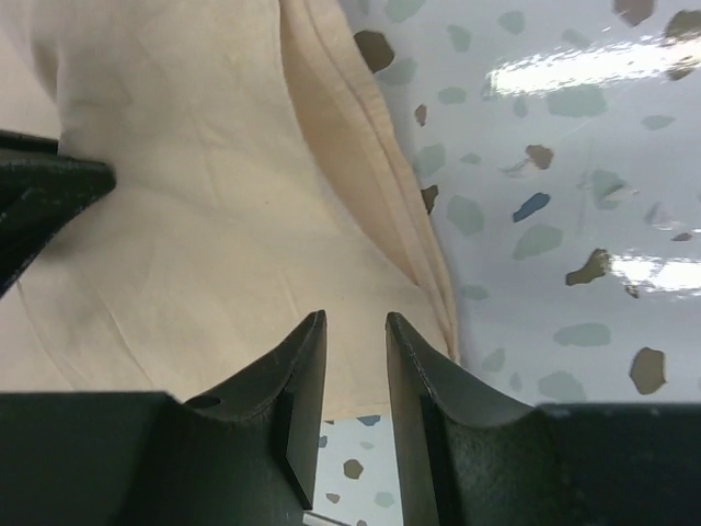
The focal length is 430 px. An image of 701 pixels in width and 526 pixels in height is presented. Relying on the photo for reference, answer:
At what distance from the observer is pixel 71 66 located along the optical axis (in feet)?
0.514

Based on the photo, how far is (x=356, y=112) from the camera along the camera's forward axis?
0.176 meters

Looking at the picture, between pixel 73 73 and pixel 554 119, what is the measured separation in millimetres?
181

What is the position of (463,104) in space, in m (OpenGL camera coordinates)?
(0.043, 0.067, -0.175)

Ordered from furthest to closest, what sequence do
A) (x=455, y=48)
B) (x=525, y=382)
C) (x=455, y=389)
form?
(x=525, y=382) → (x=455, y=48) → (x=455, y=389)

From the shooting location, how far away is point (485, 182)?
0.179 meters

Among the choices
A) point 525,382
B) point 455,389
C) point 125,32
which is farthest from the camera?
point 525,382

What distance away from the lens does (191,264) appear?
179 mm

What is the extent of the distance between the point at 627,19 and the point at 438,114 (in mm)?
71

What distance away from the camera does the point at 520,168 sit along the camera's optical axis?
0.563ft

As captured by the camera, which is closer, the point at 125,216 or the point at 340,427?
the point at 125,216

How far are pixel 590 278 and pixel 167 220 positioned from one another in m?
0.170

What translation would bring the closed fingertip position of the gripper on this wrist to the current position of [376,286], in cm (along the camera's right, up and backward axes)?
(0.9, 1.0, -5.3)

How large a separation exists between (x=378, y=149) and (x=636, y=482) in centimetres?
16.6

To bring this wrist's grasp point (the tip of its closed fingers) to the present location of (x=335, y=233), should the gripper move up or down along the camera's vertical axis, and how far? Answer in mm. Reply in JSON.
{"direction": "up", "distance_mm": 34}

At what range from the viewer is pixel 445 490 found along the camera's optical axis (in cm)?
6.1

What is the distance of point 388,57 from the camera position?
182 millimetres

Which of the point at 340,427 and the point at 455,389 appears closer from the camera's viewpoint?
the point at 455,389

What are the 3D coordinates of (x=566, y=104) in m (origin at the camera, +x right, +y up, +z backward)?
(0.077, 0.061, -0.159)

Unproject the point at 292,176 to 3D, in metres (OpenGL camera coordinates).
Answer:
(-0.027, 0.038, -0.178)

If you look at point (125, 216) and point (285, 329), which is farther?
point (285, 329)

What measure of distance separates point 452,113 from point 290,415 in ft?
0.478

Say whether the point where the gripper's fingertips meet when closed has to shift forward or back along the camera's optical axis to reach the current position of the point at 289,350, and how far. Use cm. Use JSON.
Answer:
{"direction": "back", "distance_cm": 4.3}

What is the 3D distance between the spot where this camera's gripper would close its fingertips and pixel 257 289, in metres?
0.064

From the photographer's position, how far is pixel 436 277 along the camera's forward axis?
0.191 meters

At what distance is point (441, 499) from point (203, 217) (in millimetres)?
137

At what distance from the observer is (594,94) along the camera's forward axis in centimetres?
15.4
